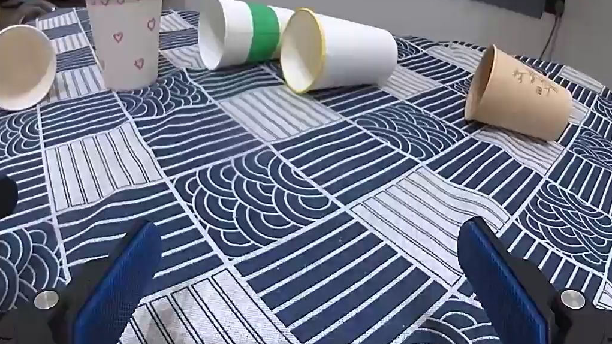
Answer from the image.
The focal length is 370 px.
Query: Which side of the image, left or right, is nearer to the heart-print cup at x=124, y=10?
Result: left
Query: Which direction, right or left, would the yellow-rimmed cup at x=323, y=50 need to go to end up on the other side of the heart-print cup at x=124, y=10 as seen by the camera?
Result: left
